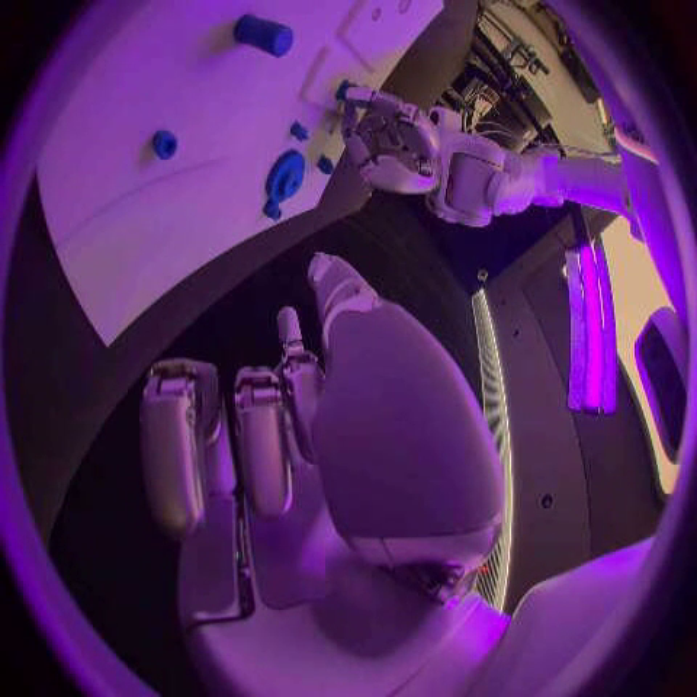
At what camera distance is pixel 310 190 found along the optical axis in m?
0.300

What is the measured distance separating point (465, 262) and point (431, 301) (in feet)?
3.945

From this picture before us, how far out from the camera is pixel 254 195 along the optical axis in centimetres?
19.3

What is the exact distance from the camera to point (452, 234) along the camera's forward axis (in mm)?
2172

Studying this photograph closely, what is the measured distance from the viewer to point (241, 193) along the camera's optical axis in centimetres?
17.3

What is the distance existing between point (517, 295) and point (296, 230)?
2474 mm

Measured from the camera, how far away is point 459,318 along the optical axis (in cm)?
185.8

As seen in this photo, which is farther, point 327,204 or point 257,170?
point 327,204

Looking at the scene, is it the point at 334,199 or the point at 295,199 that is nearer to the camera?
the point at 295,199

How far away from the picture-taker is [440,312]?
1665mm

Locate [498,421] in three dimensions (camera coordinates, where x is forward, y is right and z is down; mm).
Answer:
(1225, 1241, 469)

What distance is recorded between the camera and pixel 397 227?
1819 mm

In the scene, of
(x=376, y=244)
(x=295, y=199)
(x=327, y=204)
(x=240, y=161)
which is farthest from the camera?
(x=376, y=244)

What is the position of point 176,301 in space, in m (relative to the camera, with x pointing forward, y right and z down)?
(0.188, -0.207, -0.047)

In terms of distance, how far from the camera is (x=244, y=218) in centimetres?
20.7

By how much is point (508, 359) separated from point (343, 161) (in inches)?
76.36

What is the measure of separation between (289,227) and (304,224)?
0.057 metres

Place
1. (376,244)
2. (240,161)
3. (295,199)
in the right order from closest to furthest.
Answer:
(240,161), (295,199), (376,244)

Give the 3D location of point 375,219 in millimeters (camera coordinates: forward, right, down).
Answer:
(1639, 296, -948)

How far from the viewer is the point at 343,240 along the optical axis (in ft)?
4.214

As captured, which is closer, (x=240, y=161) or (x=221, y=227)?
(x=240, y=161)

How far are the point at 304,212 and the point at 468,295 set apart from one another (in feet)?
8.745

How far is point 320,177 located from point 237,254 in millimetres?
178
